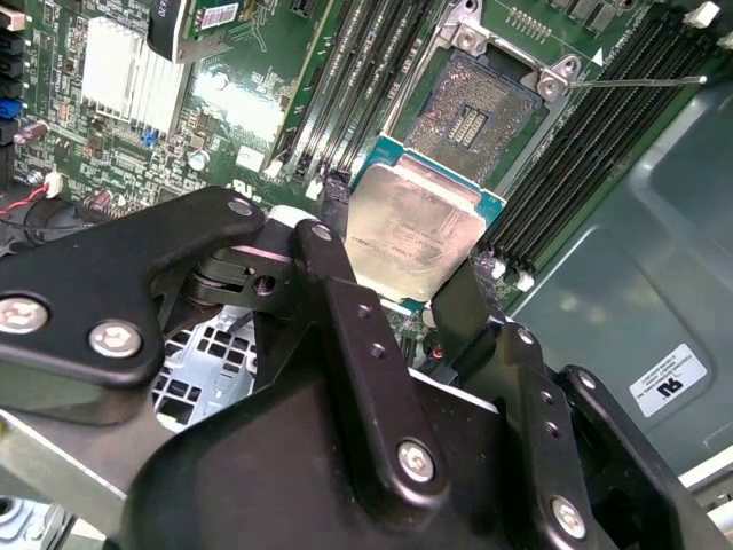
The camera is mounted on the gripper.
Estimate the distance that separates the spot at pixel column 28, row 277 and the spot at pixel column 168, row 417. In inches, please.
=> 8.8 in.
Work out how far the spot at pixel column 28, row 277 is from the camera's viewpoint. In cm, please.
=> 6.3 cm.
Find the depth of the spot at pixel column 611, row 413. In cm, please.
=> 10.5 cm.
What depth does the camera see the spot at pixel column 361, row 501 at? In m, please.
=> 0.061 m.
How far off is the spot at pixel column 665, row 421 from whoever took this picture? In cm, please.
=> 17.3 cm.
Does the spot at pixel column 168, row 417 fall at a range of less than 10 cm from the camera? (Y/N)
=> N.
